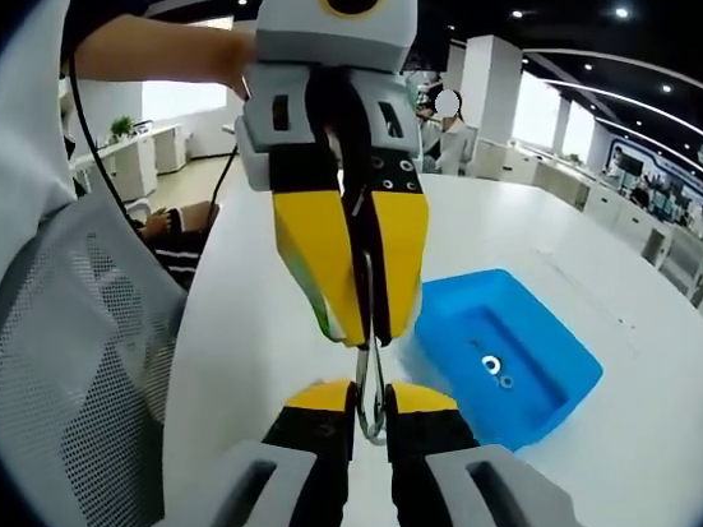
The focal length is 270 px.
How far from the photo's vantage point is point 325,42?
0.094 meters

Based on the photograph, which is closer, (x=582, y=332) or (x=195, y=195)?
(x=582, y=332)

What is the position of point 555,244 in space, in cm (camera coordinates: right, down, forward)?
(45.2, -4.2, 47.4)

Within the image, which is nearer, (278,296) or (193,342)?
(193,342)

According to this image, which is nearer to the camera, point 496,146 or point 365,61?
point 365,61

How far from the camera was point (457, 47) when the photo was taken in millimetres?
3407

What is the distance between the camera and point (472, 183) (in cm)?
79.8

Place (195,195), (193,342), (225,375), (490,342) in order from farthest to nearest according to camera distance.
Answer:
(195,195) > (490,342) > (193,342) > (225,375)

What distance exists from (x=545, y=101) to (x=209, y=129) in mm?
6277

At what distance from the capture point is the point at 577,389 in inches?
6.46

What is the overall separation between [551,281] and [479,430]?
31.0 centimetres

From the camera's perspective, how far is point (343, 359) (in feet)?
0.746

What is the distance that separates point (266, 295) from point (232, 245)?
0.417 ft

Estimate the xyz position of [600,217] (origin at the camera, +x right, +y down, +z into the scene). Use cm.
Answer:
(231.0, -43.0, 168.7)

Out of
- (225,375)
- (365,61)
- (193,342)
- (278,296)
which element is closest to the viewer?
(365,61)

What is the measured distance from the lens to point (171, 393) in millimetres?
171

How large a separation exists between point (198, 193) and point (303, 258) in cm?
309.0

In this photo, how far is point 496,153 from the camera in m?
3.267

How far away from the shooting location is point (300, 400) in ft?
0.280

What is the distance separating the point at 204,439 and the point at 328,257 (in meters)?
0.182

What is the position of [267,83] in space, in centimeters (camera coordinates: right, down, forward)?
(-3.9, -7.9, 9.6)

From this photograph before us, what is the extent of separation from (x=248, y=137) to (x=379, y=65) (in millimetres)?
79

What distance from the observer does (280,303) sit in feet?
0.922
